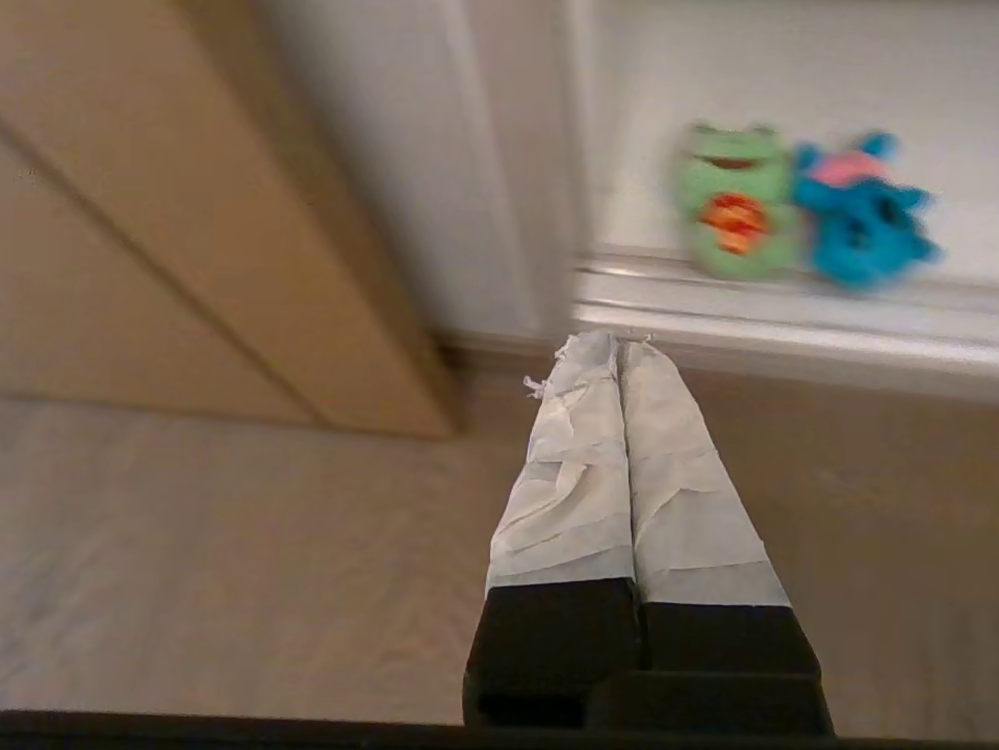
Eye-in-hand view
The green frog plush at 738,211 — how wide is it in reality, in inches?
roughly 4.5 in

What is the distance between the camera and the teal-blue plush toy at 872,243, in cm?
The depth is 65.8 cm.

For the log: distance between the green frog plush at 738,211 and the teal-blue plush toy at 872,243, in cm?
That's roughly 13.4 cm.

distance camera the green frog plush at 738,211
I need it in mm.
About 703 mm.

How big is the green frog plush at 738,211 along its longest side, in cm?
16.6 cm, roughly.

